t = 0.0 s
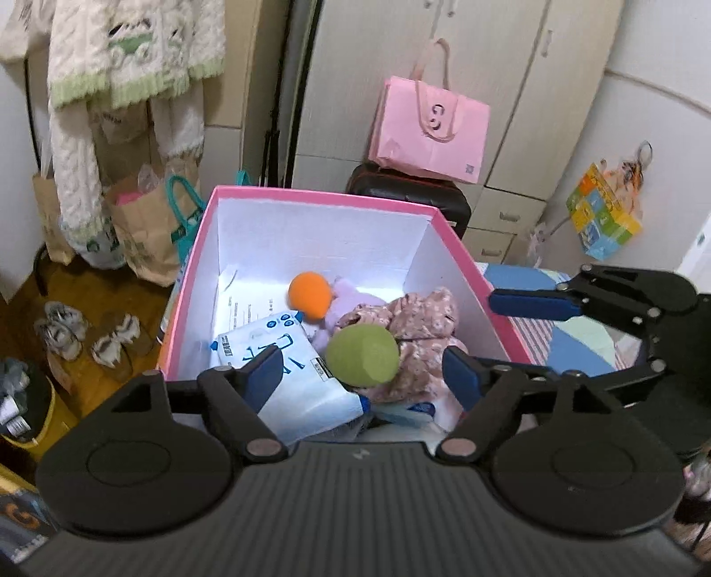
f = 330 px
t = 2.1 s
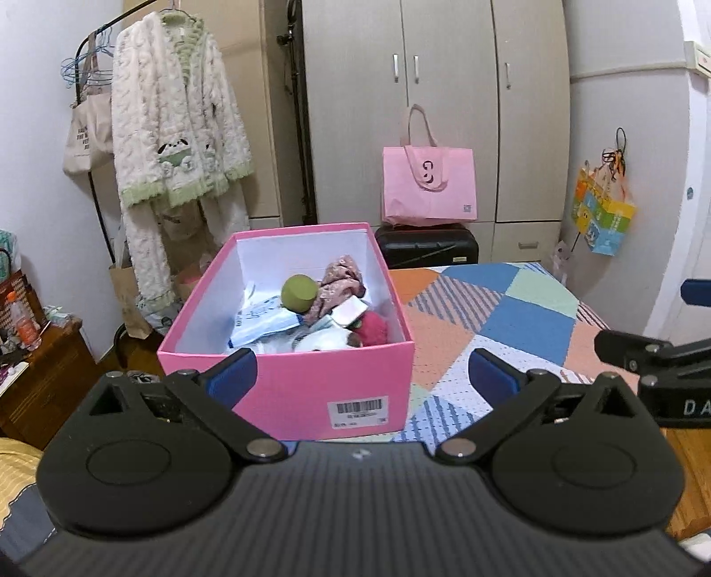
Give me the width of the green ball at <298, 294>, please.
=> 0.039 meters
